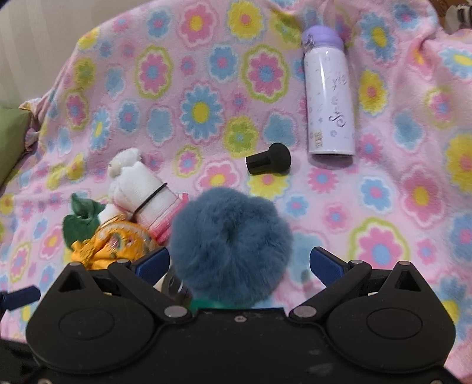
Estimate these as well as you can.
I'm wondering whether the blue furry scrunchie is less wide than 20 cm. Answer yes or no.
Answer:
yes
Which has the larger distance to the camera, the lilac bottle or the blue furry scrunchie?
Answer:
The lilac bottle lies farther out.
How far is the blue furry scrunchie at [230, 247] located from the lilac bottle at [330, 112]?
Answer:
Approximately 19.1 cm.
